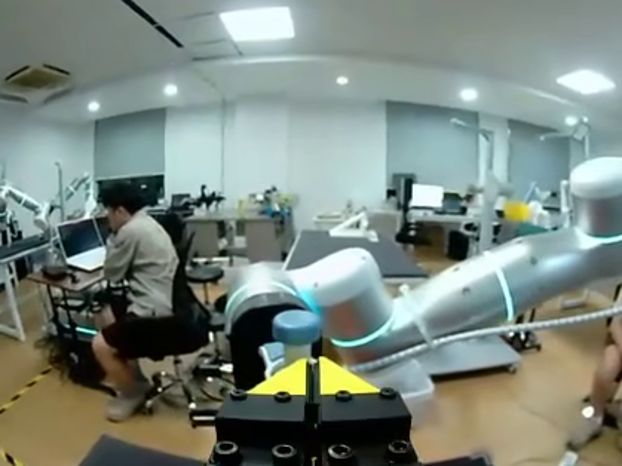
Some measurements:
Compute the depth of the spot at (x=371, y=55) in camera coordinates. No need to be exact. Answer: The spot at (x=371, y=55) appears at a camera distance of 305 cm.
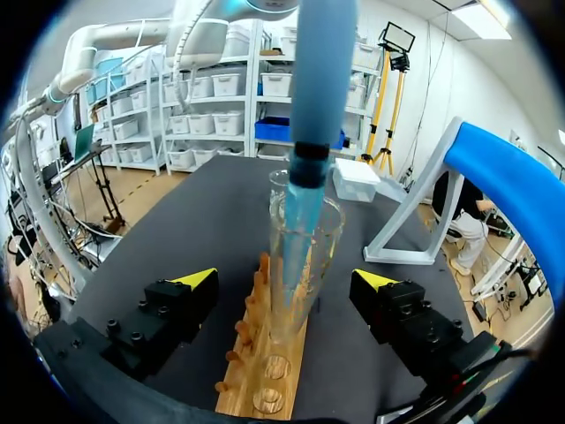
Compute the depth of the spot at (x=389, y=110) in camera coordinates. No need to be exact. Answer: The spot at (x=389, y=110) appears at a camera distance of 175 cm.
